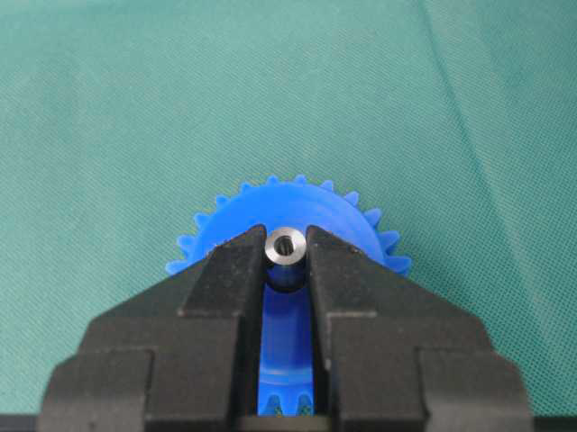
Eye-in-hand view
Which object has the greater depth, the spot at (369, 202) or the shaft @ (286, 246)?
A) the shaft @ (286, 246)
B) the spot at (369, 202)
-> B
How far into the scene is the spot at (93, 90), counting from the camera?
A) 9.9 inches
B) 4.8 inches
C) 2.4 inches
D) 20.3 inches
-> A
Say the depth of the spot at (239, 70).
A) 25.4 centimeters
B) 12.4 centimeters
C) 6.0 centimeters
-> A
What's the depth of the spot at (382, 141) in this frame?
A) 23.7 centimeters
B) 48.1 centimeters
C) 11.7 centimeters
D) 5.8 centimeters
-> A
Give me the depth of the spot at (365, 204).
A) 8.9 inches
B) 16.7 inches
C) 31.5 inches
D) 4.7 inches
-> A
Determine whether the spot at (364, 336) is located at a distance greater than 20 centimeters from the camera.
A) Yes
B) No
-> B
